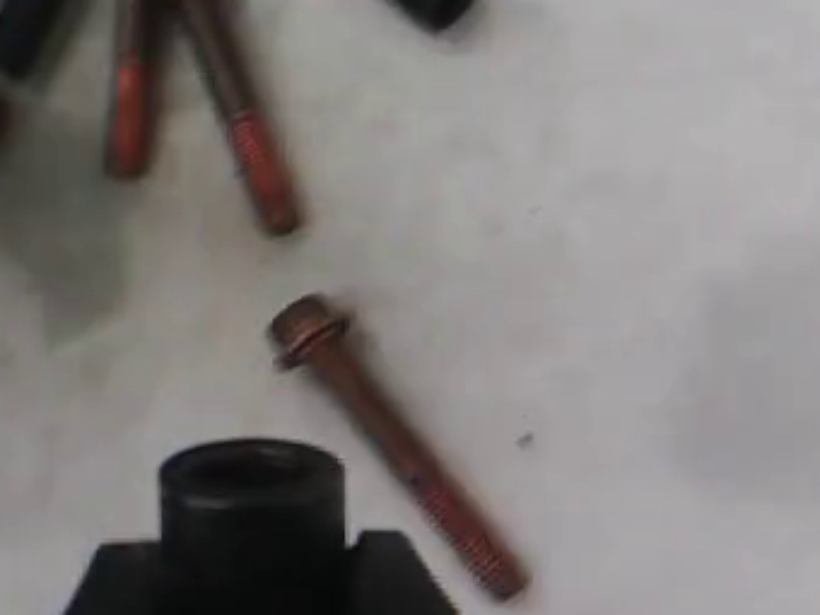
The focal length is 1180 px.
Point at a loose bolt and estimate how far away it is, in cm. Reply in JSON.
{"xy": [391, 444], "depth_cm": 24.2}
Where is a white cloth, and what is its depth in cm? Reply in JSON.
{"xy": [765, 56], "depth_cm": 24.3}
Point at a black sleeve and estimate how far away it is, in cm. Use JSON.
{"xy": [252, 495], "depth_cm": 10.6}
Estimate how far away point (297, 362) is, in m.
0.252
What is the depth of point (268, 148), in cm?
26.5
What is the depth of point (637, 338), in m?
0.239
